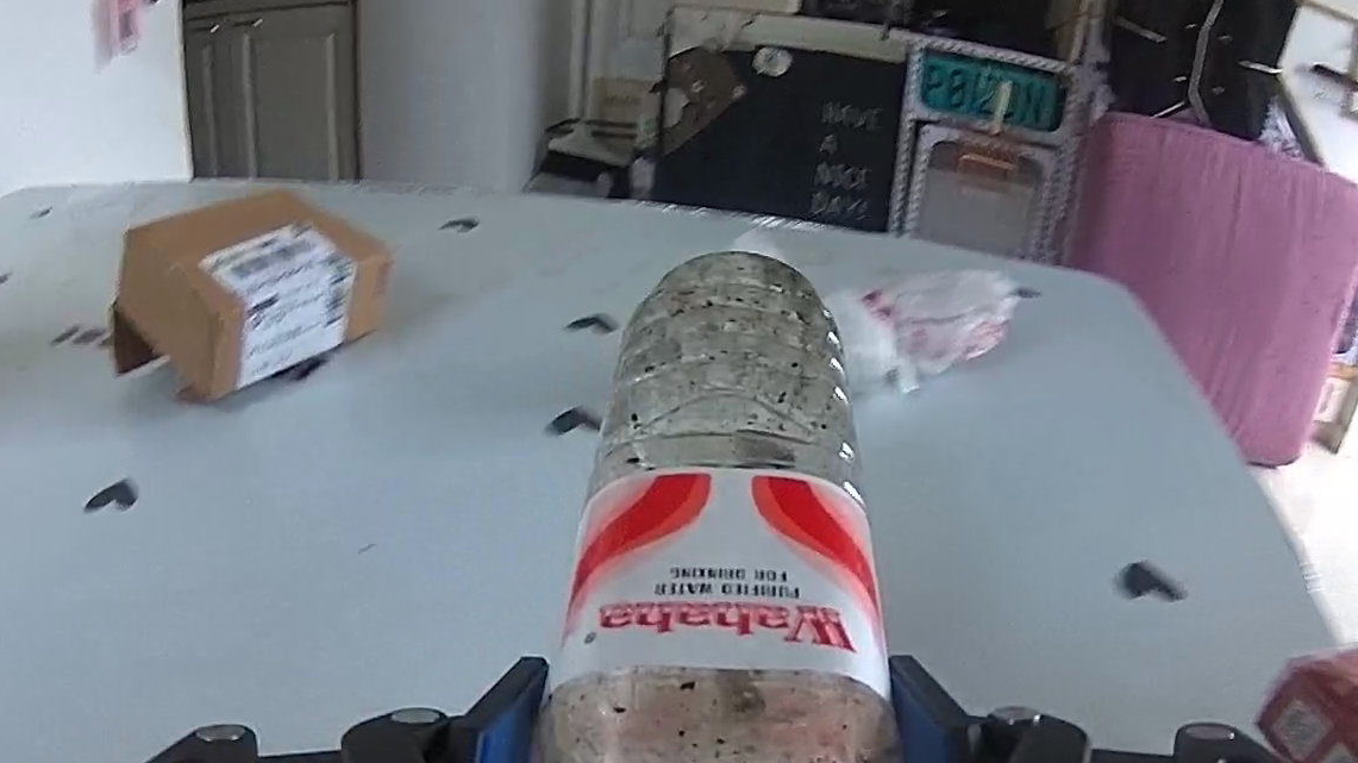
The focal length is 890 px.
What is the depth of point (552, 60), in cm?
235.5
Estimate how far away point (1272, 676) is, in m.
0.283
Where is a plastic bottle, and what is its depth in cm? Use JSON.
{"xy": [717, 743], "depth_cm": 11.2}
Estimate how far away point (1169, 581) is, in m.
0.331
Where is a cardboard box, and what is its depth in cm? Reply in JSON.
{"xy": [233, 292], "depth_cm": 36.5}
